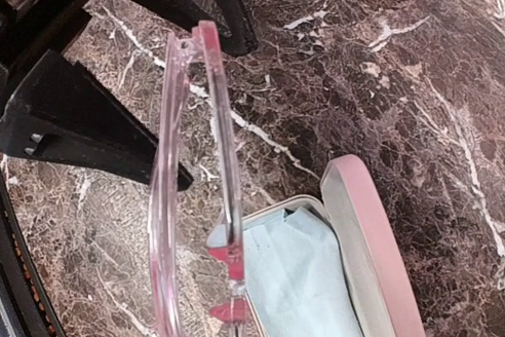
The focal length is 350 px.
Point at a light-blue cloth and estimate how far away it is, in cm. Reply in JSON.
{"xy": [297, 291], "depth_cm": 22.7}
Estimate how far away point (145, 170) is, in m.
0.125
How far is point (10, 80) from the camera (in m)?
0.097
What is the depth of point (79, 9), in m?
0.130
